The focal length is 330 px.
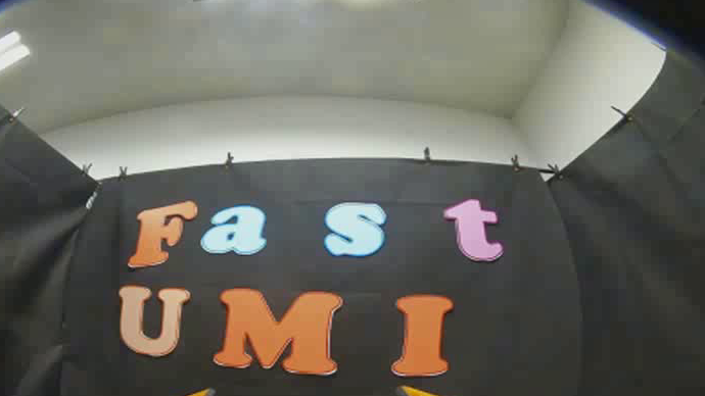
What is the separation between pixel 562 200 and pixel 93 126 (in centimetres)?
331.8

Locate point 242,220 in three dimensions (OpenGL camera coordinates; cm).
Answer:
(-35.5, -7.7, -104.8)

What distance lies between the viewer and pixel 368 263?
0.964m

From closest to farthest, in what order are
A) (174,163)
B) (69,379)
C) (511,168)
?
(69,379) < (511,168) < (174,163)

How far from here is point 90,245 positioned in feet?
3.179

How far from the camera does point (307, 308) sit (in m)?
0.879

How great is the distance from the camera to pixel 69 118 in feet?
7.025

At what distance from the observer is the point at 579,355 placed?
2.530 feet

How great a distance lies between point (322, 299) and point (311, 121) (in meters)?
1.738

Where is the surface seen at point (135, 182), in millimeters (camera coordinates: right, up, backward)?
(-867, 127, -1168)

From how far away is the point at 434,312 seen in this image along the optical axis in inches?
34.67

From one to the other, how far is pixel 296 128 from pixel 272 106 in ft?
1.105

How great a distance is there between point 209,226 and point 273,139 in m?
1.296

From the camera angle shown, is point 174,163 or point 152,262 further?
point 174,163

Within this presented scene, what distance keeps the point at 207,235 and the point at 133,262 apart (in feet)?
0.993

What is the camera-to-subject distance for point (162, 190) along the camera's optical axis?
1.135 m

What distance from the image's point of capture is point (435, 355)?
2.654ft

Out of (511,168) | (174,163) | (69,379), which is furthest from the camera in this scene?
(174,163)

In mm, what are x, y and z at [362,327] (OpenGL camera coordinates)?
(33, -402, -853)

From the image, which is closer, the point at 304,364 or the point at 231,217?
the point at 304,364

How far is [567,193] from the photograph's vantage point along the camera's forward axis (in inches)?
44.16

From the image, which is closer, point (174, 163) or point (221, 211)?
point (221, 211)

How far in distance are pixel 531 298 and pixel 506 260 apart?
162 mm
